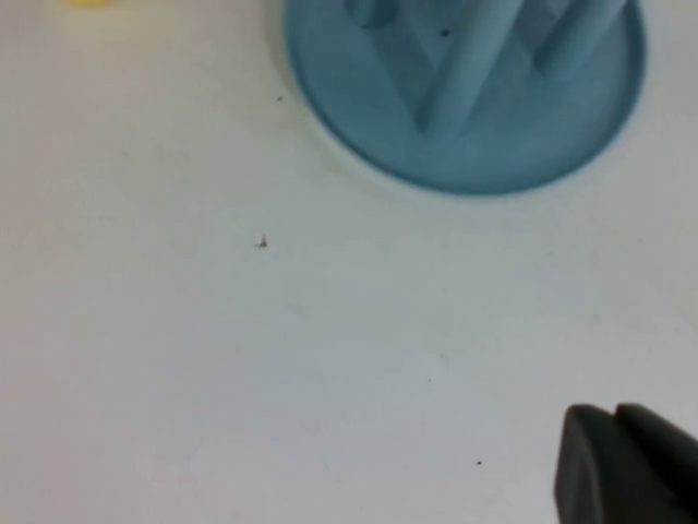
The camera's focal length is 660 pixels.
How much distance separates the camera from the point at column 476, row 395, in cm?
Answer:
Depth: 30.4 cm.
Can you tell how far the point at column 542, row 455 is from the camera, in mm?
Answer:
I'd estimate 299 mm.
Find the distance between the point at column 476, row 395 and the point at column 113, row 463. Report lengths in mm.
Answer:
approx 161 mm
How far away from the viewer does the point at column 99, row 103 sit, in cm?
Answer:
About 32.6 cm.
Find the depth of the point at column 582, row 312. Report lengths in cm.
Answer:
32.0 cm.
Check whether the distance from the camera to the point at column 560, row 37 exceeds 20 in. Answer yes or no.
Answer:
no
